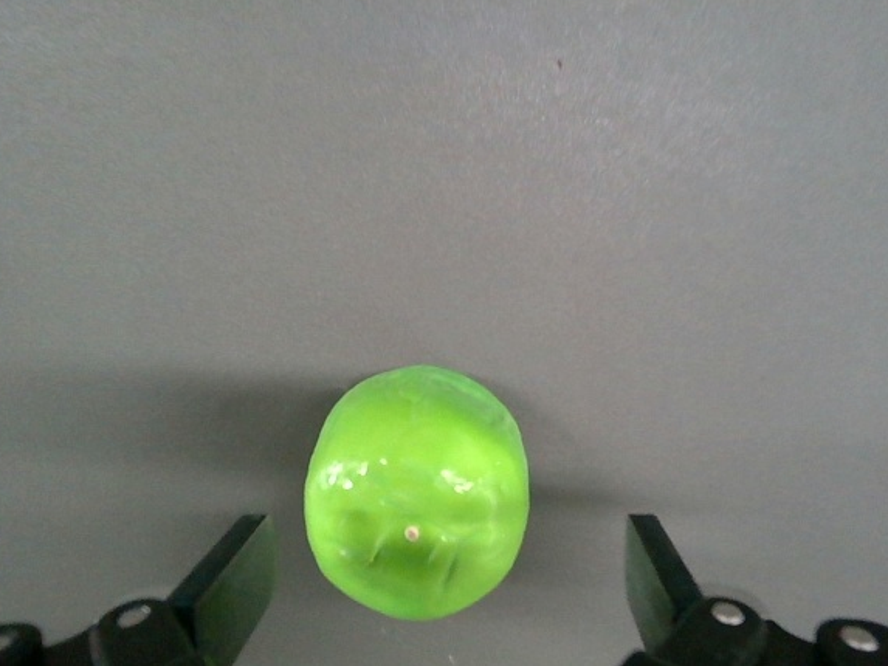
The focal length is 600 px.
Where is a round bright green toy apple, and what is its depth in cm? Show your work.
Location: (416, 488)
Endpoints: (306, 492), (527, 492)
Apparent span = 527 − 306 = 221 px
Real span ≈ 6.4 cm
Distance from the camera = focal length × real span / apparent span = 600 × 6.4 / 221 = 17.4 cm
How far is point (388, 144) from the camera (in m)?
0.22
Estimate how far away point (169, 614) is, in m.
0.11
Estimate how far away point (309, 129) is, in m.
0.22
